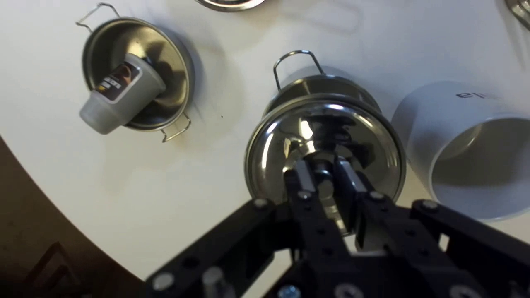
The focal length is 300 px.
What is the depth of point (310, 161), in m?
0.173
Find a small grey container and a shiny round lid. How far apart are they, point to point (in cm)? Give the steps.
Small grey container: at (136, 95), depth ≈ 26.7 cm
Shiny round lid: at (285, 124), depth ≈ 18.4 cm
Gap in the image plane ≈ 13.0 cm
Depth gap = 26.7 − 18.4 = 8.3 cm
Total distance = √(gap in the image plane² + depth gap²) = √(13.0² + 8.3²) = 15.4 cm
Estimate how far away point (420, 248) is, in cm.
9.2
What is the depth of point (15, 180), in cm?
146.3
